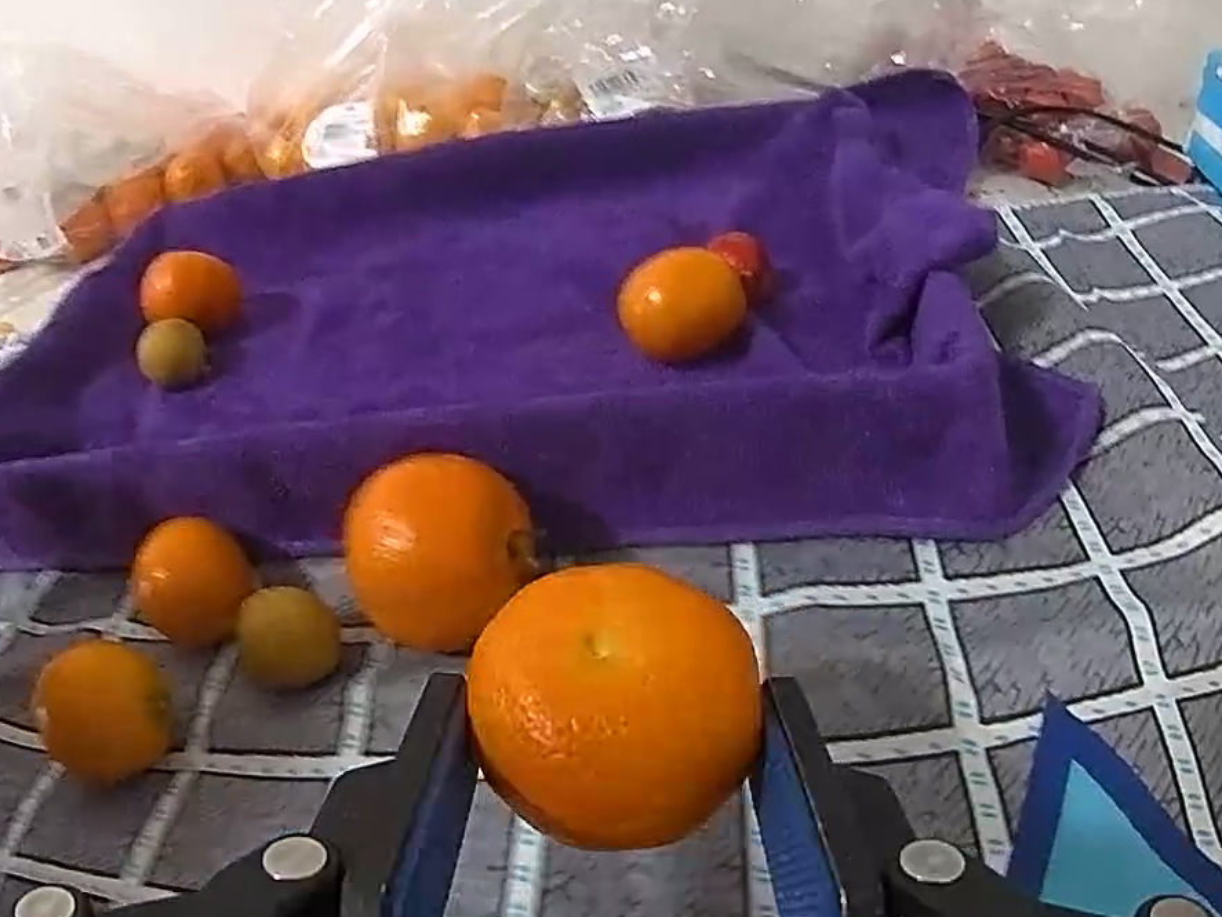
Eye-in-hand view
**Select the object that is smaller in real life: the round orange located at <599, 748> or the greenish fruit located at <288, 637>.
A. the greenish fruit
B. the round orange**
A

**Which direction, right or left, would a robot push the greenish fruit located at <288, 637> to get it to the round orange located at <599, 748>?
A. left
B. right**
B

**Quick one: is the greenish fruit located at <288, 637> farther from the lens than the round orange located at <599, 748>, or closer?
A. farther
B. closer**
A

